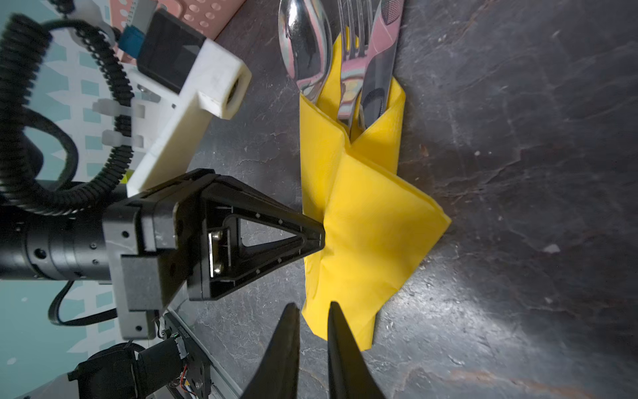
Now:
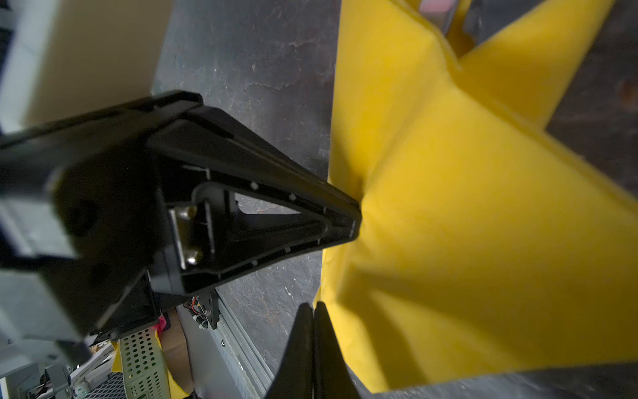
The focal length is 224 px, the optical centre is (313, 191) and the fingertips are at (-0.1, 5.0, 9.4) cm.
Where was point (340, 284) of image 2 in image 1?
[318, 281]
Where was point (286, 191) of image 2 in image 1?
[277, 218]
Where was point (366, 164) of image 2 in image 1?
[323, 199]
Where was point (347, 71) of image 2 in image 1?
[306, 148]
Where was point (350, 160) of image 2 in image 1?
[314, 200]
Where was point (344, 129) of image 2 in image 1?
[309, 181]
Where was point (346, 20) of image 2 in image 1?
[302, 121]
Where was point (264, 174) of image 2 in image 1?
[263, 208]
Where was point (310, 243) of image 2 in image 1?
[294, 254]
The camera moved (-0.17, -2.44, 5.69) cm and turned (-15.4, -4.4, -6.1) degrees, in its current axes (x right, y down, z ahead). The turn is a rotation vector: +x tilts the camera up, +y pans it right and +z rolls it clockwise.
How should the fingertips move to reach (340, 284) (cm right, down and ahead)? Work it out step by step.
Match in image 1: (318, 281)
Lens distortion: small
Without the rotation = (318, 281) rotated by (15.4, 4.4, 6.1) degrees = (329, 218)
Shift in y = 218 - 284 = -66 px
Pixels from centre = 218 - 191 = 27 px
Depth = (focal length × move down - pixels from centre × move ahead) / shift = (224 × (-2.44) - 27 × 5.69) / (-66) = (-546.56 - 153.63) / (-66) = -700.19 / (-66) = 10.6 cm
Right of the camera ≈ 1.3 cm
Down from the camera ≈ 4.1 cm
From the fingertips = (right, down, depth) - fingertips = (1.3, 4.1, 10.6) - (-0.1, 5.0, 9.4) = (1.4, -0.9, 1.2) cm
Is that point where the fingertips would close? maybe
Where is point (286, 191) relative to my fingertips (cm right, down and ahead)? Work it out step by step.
Match in image 1: (277, 218)
Lens distortion: small
Without the rotation = (277, 218) rotated by (15.4, 4.4, 6.1) degrees = (295, 154)
Shift in y = 154 - 191 = -37 px
Pixels from centre = 154 - 191 = -37 px
Depth = (focal length × move down - pixels from centre × move ahead) / shift = (224 × (-2.44) - (-37) × 5.69) / (-37) = (-546.56 - (-210.53)) / (-37) = -336.03 / (-37) = 9.1 cm
Right of the camera = (x - centre x) × depth / focal length = (286 - 313) × 9.1 / 224 = -1.1 cm
Down from the camera = (y - centre y) × depth / focal length = (191 - 191) × 9.1 / 224 = 0.0 cm
From the fingertips = (right, down, depth) - fingertips = (-1.1, 0.0, 9.1) - (-0.1, 5.0, 9.4) = (-1.0, -5.0, -0.3) cm
Is that point where the fingertips would close? no
